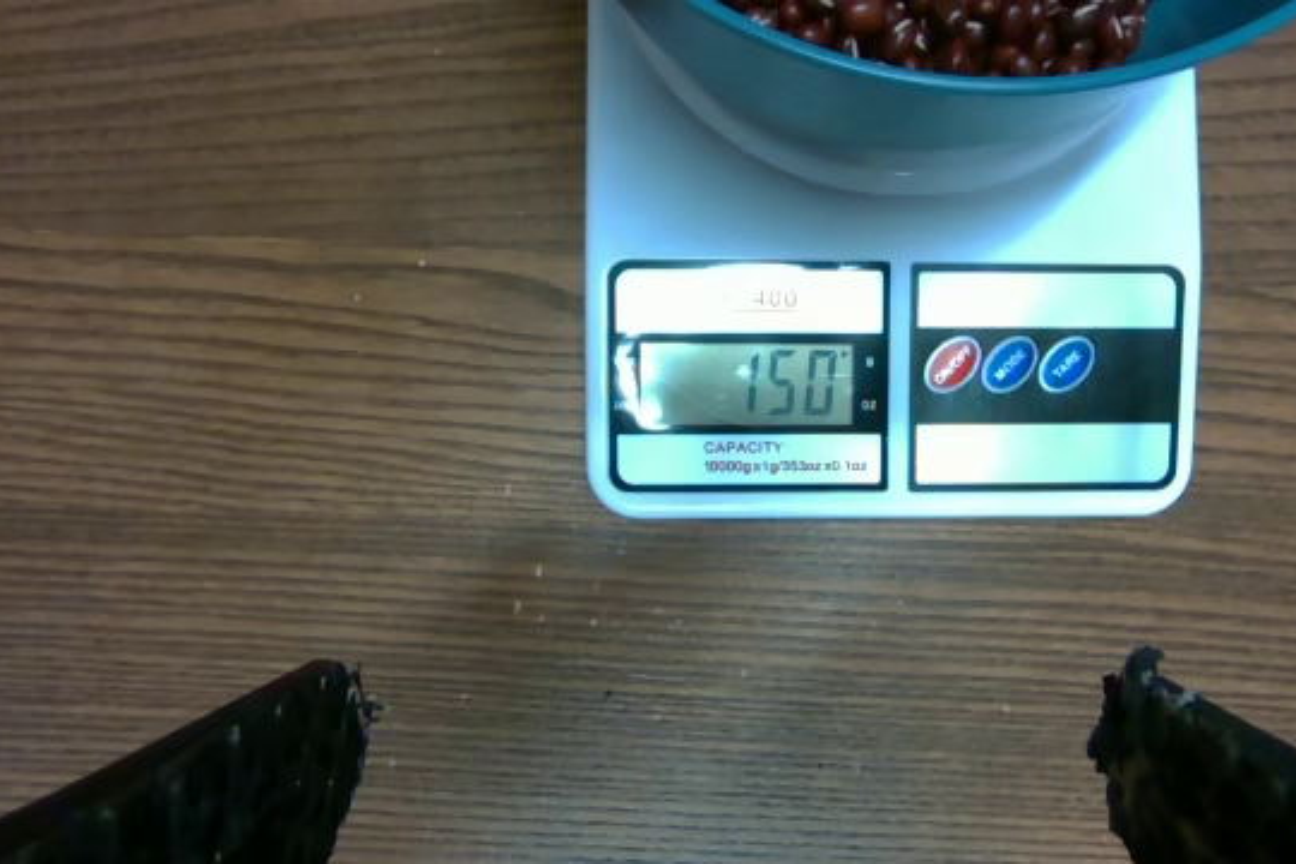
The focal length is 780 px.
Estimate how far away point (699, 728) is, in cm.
20.4
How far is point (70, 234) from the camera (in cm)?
20.5
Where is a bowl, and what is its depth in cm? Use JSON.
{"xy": [872, 128], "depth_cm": 14.1}
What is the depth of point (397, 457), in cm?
20.5
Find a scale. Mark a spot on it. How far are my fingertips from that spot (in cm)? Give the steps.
Where the fingertips would meet: pixel (736, 710), depth ≈ 9.5 cm
Scale: pixel (877, 356), depth ≈ 19.2 cm
Ahead = object depth - fingertip depth = 19.2 - 9.5 = 9.7 cm
Right of the fingertips ≈ 3.3 cm
Down from the fingertips ≈ -5.3 cm
Total distance = sqrt(ahead^2 + right^2 + down^2) = sqrt(9.7^2 + 3.3^2 + (-5.3)^2) = 11.5 cm
